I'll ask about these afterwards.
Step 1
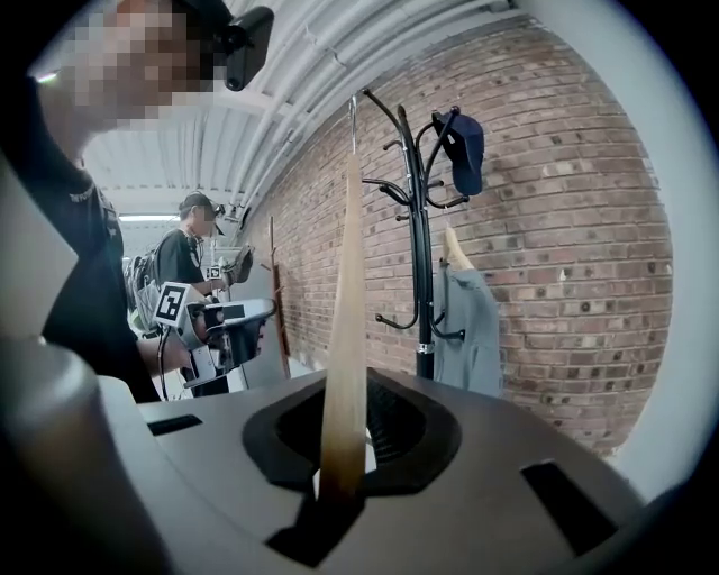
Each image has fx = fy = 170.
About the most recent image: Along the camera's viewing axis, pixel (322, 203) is 114.7 centimeters out.
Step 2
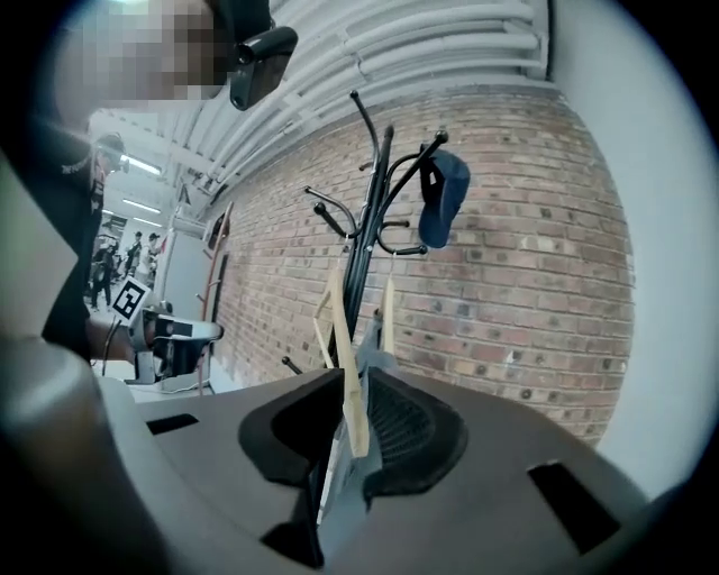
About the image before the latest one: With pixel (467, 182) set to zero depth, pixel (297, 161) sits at 100.2 centimeters.
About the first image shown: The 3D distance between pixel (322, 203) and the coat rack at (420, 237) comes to 97.1 centimeters.
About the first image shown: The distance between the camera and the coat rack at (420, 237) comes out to 40.9 centimeters.
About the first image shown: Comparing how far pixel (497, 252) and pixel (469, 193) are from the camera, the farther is pixel (497, 252).
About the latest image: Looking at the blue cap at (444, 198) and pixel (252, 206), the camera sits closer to the blue cap at (444, 198).
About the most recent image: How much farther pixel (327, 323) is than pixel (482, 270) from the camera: 26.0 centimeters.
